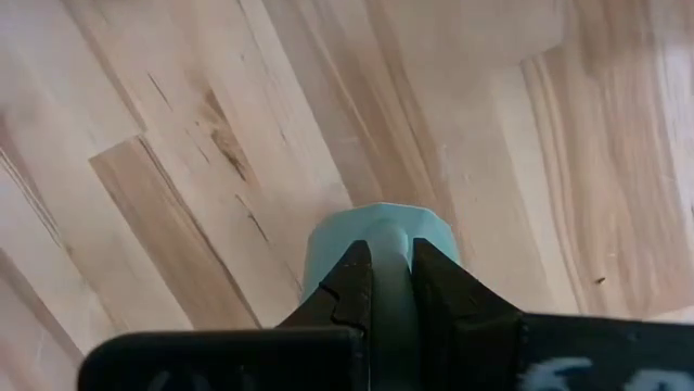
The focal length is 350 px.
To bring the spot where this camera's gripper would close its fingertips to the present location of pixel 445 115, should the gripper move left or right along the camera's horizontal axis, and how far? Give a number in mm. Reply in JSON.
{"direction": "right", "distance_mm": 37}

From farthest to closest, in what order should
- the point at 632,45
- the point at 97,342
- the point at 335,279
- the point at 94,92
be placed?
1. the point at 97,342
2. the point at 94,92
3. the point at 632,45
4. the point at 335,279

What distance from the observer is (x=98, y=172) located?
20.4 cm

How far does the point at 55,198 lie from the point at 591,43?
0.31 meters

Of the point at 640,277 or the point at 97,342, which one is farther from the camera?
the point at 97,342

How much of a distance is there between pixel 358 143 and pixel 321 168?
0.03m

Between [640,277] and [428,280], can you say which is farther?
[640,277]

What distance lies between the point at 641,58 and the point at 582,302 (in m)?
0.14

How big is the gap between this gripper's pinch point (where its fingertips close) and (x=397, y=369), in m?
0.04

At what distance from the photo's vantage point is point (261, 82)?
0.18 m

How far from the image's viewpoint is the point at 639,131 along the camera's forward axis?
178 mm

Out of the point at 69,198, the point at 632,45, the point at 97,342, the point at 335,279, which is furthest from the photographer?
the point at 97,342

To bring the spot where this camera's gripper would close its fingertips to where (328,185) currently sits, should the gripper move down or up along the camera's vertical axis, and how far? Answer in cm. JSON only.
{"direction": "up", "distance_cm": 2.5}

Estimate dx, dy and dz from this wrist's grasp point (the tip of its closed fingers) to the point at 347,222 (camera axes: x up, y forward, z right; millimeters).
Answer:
(8, 38, -13)

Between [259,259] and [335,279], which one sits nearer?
[335,279]

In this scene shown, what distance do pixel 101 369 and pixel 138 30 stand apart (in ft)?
0.64

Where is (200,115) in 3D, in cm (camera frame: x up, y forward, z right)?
(4.4, 19.0, -8.4)

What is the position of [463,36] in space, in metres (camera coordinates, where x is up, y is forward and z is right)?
(0.078, 0.170, 0.053)

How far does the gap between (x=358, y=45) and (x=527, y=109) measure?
0.09 meters

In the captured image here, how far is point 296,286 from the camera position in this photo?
0.722 feet

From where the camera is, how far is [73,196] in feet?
0.69

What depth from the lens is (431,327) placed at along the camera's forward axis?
3.03 inches

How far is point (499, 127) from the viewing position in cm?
18.3

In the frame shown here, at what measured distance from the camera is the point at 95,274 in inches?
8.93

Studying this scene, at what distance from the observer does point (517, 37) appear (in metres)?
0.17

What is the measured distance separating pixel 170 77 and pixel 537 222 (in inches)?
8.48

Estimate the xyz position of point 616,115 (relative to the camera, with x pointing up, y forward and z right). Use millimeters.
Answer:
(41, 177, 133)
